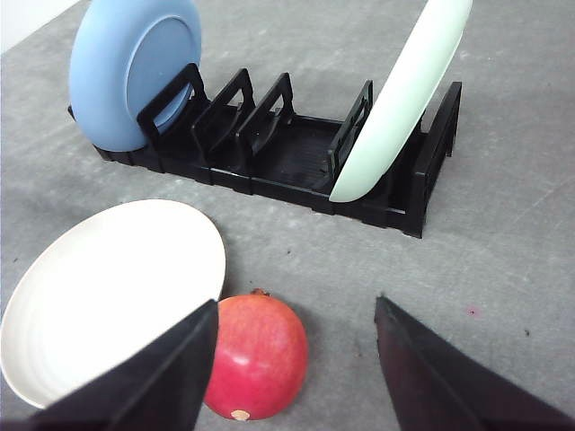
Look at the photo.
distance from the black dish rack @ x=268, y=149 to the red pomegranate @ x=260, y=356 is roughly 0.258 m
